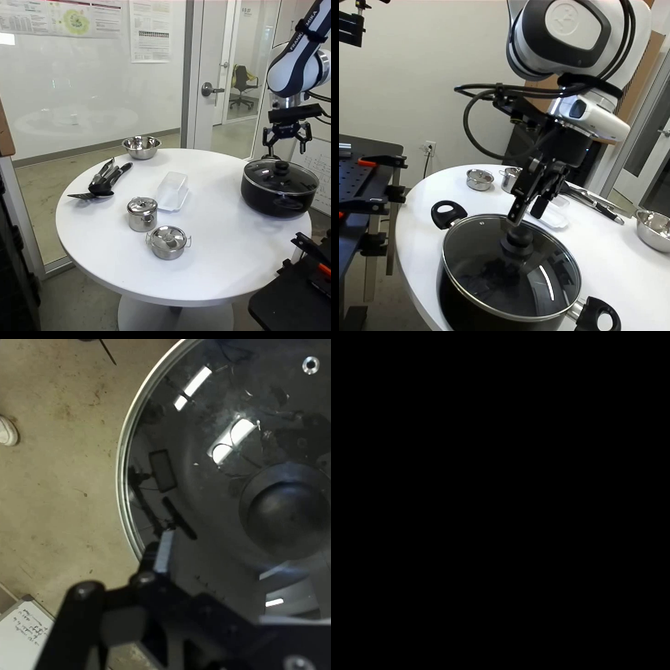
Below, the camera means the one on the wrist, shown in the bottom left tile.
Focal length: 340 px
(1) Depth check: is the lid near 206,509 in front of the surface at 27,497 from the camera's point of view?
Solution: yes
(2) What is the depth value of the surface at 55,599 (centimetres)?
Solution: 166.3 centimetres
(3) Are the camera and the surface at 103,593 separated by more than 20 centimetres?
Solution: no
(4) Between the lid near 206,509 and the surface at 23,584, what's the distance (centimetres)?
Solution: 158.0 centimetres
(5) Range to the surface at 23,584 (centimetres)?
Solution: 170.3 centimetres
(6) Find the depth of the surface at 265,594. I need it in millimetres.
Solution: 318 millimetres
